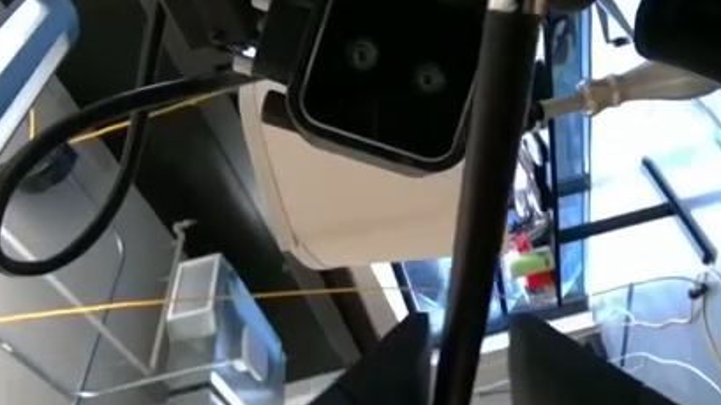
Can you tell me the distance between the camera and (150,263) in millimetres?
3730

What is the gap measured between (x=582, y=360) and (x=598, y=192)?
14.748 ft

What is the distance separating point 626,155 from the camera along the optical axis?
11.459 feet

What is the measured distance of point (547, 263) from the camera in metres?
2.53

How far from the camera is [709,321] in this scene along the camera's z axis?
9.211 feet

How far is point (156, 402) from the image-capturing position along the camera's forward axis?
3.29 metres

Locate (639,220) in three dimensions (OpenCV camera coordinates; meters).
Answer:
(1.523, 0.099, 2.987)

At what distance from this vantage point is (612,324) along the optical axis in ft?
14.64

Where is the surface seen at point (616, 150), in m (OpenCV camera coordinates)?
(1.687, -0.344, 3.644)

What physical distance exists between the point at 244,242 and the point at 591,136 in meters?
2.63

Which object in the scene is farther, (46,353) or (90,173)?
(90,173)

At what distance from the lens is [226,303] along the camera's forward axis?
3705 millimetres

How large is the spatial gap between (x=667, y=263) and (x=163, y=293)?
123.24 inches

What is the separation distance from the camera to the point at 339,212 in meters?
0.51

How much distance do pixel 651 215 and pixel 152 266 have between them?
3024 mm

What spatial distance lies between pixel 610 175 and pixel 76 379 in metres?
3.42

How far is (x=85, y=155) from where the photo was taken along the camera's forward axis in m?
3.45

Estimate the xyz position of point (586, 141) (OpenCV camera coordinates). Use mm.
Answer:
(1664, -448, 4098)

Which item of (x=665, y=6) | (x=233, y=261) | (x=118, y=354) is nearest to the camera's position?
(x=665, y=6)

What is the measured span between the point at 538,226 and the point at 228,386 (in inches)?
82.57

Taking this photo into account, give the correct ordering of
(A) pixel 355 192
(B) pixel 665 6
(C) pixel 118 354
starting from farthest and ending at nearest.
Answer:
1. (C) pixel 118 354
2. (A) pixel 355 192
3. (B) pixel 665 6

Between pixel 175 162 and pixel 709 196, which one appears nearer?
pixel 709 196

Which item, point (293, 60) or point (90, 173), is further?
point (90, 173)
